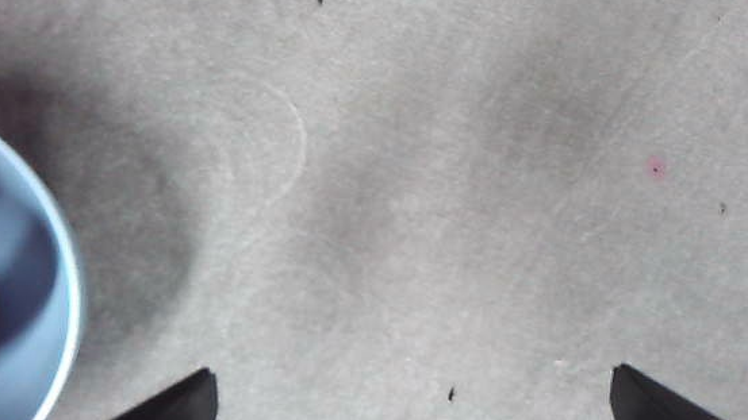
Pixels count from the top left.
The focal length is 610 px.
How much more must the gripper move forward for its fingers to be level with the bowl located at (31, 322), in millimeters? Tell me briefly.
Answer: Still 79 mm.
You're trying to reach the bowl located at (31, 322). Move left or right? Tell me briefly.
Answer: Left, I think.
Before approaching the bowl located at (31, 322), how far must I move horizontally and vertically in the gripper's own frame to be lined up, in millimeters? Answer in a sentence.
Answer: You'd move 130 mm to the left and 29 mm down.
